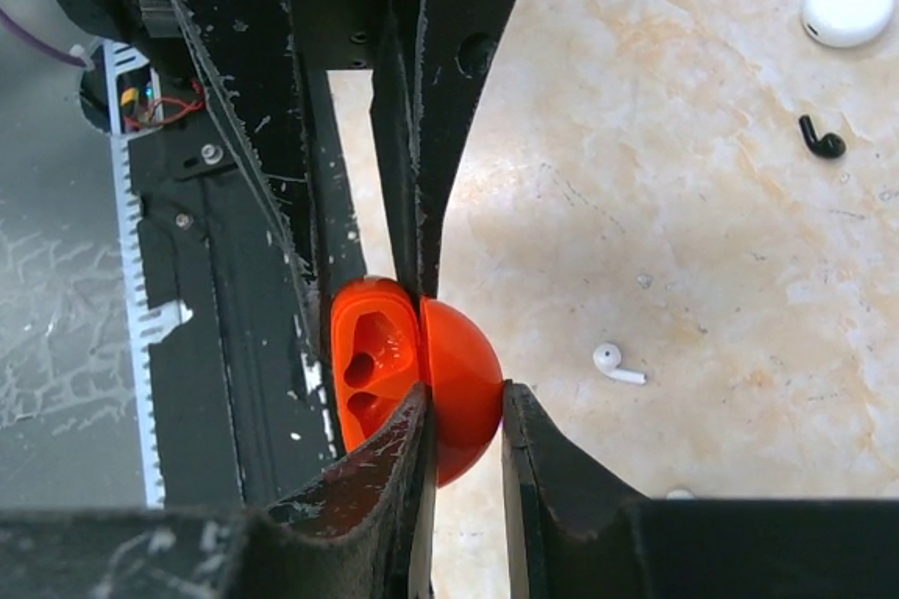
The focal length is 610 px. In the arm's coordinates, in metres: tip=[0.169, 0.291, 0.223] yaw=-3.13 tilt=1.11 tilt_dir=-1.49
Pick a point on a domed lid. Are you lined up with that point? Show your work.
Domed lid: at (465, 384)
Where the gripper would land if lowered straight down: (476, 393)
Error right in the image ≈ 0.000 m
Error up in the image ≈ 0.000 m
Image right, in the arm's axes = (cos(yaw), sin(yaw)) = (cos(-3.13), sin(-3.13)) = (-1.000, -0.012)
Image up, in the arm's axes = (-sin(yaw), cos(yaw)) = (0.012, -1.000)
Move = error right × image right + error up × image up = 0.000 × (-1.000, -0.012) + 0.000 × (0.012, -1.000) = (0.000, 0.000) m
New position = tip + move = (0.169, 0.291) + (0.000, 0.000) = (0.169, 0.291) m
Length of the move = √(0.000² + 0.000²) = 0.000 m
Lined up (within 0.02 m)? 0.000 < 0.02, so yes
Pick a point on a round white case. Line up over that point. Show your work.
Round white case: at (848, 5)
Where the gripper would land if lowered straight down: (476, 393)
Error right in the image ≈ 0.190 m
Error up in the image ≈ 0.241 m
Image right, in the arm's axes = (cos(yaw), sin(yaw)) = (cos(-3.13), sin(-3.13)) = (-1.000, -0.012)
Image up, in the arm's axes = (-sin(yaw), cos(yaw)) = (0.012, -1.000)
Move = error right × image right + error up × image up = 0.190 × (-1.000, -0.012) + 0.241 × (0.012, -1.000) = (-0.187, -0.243) m
New position = tip + move = (0.169, 0.291) + (-0.187, -0.243) = (-0.018, 0.048) m
Length of the move = √((-0.187)² + (-0.243)²) = 0.307 m
Already lined up (within 0.02 m)? 0.307 ≥ 0.02, so no
